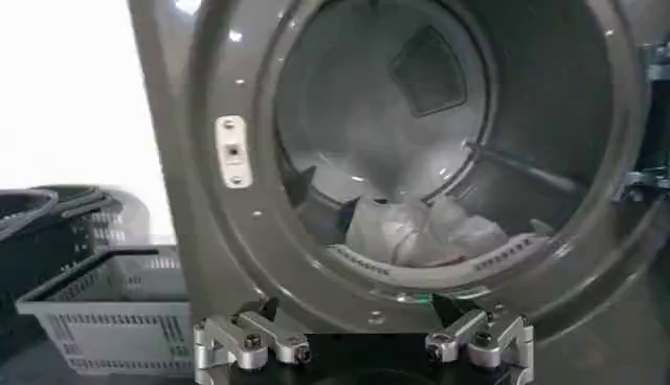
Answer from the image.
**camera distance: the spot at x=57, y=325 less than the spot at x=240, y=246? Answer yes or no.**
No

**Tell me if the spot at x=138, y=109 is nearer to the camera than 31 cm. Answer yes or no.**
Yes

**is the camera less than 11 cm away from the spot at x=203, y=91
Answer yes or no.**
Yes

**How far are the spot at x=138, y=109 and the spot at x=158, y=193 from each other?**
Approximately 4.0 cm

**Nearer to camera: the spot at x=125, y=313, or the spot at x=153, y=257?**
The spot at x=125, y=313

